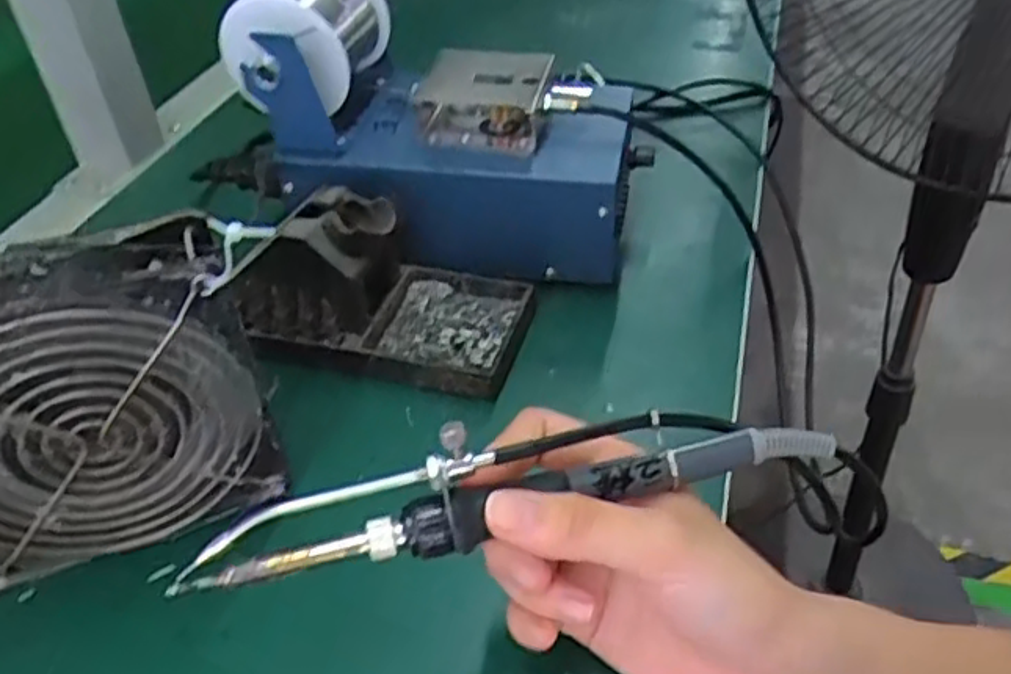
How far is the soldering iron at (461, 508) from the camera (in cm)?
27.8
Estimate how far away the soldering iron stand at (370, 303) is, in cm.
43.1
